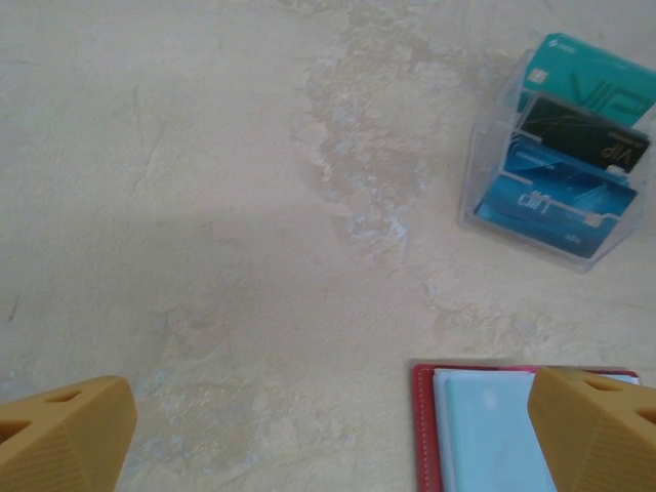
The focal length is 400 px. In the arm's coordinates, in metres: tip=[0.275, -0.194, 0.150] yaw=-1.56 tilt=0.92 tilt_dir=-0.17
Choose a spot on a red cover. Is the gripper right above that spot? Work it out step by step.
Red cover: pixel (428, 474)
Spot straight below the gripper: (267, 413)
Gap right in the picture ≈ 0.088 m
Gap up in the picture ≈ -0.029 m
Picture right, in the arm's axes = (cos(yaw), sin(yaw)) = (cos(-1.56), sin(-1.56)) = (0.011, -1.000)
Picture up, in the arm's axes = (-sin(yaw), cos(yaw)) = (1.000, 0.011)
Move = gap right × picture right + gap up × picture up = 0.088 × (0.011, -1.000) + (-0.029) × (1.000, 0.011) = (-0.028, -0.088) m
Goal = tip + move = (0.275, -0.194) + (-0.028, -0.088) = (0.247, -0.282) m
Length of the move = √((-0.028)² + (-0.088)²) = 0.092 m
Lined up (within 0.02 m)? 0.092 ≥ 0.02, so no
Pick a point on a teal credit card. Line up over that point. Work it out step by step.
Teal credit card: pixel (581, 74)
Spot straight below the gripper: (267, 413)
Gap right in the picture ≈ 0.192 m
Gap up in the picture ≈ 0.214 m
Picture right, in the arm's axes = (cos(yaw), sin(yaw)) = (cos(-1.56), sin(-1.56)) = (0.011, -1.000)
Picture up, in the arm's axes = (-sin(yaw), cos(yaw)) = (1.000, 0.011)
Move = gap right × picture right + gap up × picture up = 0.192 × (0.011, -1.000) + 0.214 × (1.000, 0.011) = (0.216, -0.190) m
Goal = tip + move = (0.275, -0.194) + (0.216, -0.190) = (0.491, -0.384) m
Length of the move = √(0.216² + (-0.190)²) = 0.288 m
Lined up to begin with (within 0.02 m)? 0.288 ≥ 0.02, so no
